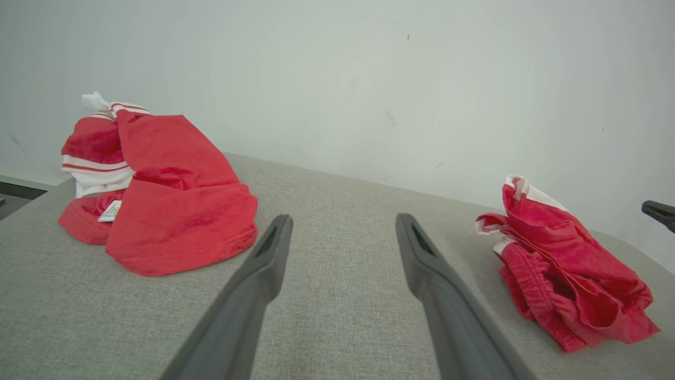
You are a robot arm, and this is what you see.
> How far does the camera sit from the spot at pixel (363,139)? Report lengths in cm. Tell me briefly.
61.6 cm from the camera.
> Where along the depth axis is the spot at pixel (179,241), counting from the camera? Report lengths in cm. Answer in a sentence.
Its depth is about 20.7 cm.
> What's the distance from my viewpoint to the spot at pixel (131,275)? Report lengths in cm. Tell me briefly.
Looks like 19.1 cm.
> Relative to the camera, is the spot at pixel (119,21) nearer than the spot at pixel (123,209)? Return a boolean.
False
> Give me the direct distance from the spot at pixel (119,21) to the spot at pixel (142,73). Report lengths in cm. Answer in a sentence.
It's about 9.8 cm.
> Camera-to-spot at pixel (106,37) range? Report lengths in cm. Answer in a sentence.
Its depth is about 49.2 cm.
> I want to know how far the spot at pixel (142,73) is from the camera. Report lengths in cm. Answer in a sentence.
I'd say 52.8 cm.
